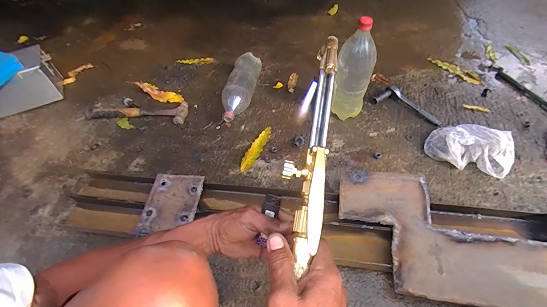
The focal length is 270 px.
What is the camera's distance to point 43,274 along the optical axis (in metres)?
0.344

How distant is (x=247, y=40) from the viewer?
3.606ft

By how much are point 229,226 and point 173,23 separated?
104.0 centimetres

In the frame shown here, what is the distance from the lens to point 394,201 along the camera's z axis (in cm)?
60.3

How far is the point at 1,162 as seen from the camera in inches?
31.13

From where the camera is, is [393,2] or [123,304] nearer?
[123,304]

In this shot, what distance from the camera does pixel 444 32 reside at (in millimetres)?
1053

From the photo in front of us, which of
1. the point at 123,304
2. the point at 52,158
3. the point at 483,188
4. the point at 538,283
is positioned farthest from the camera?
the point at 52,158

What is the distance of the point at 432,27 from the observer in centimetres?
109.1

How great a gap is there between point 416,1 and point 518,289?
118.7 cm

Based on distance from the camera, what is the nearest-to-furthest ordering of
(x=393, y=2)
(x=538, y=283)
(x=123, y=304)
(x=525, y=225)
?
1. (x=123, y=304)
2. (x=538, y=283)
3. (x=525, y=225)
4. (x=393, y=2)

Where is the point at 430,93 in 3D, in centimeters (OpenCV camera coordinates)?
(49.6, -19.1, 86.2)

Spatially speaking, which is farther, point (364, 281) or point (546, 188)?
point (546, 188)

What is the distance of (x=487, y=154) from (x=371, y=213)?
1.120 feet

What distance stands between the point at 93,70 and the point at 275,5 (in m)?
0.828

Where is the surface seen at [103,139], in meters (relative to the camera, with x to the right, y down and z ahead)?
(-0.526, -0.045, 0.845)

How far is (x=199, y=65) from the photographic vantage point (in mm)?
1061

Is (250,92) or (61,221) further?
(250,92)

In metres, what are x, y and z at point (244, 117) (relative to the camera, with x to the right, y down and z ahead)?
(-0.093, -0.115, 0.875)

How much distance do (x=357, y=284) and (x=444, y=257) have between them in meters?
0.174

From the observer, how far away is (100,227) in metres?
0.658

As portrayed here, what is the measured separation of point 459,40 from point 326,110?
0.985 meters

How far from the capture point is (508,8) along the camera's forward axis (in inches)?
43.73
